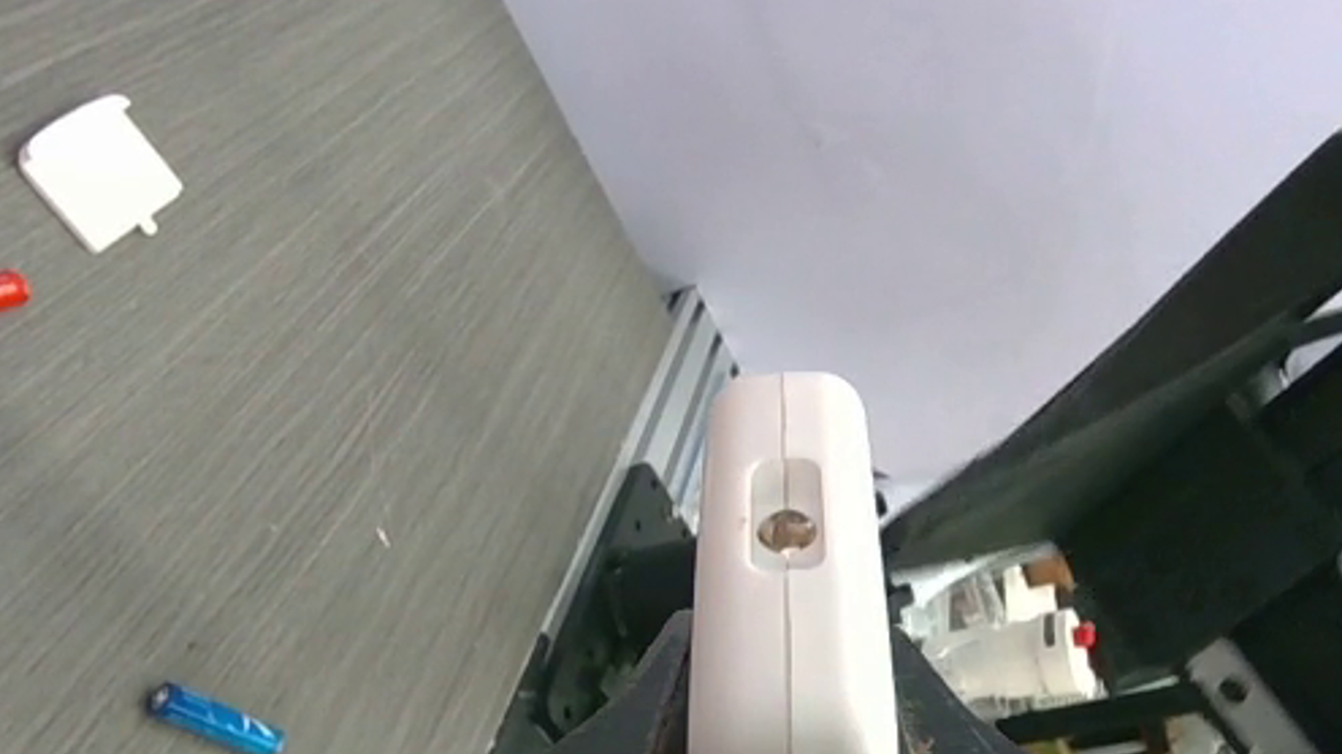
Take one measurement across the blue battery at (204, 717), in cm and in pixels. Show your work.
Physical size ≈ 4.2 cm
Endpoints: (149, 694), (279, 748)
Size in the image = sqrt((279 - 149)^2 + (748 - 694)^2) = 141 px
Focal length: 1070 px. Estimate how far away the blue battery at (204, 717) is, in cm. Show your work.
Depth = focal length * physical size / size in the image = 1070 * 4.2 / 141 = 31.9 cm
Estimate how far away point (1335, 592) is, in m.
0.207
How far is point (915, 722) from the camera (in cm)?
10.7
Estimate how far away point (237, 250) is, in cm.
38.6
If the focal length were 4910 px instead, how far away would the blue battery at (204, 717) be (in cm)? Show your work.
Depth = focal length * physical size / size in the image = 4910 * 4.2 / 141 = 146.3 cm
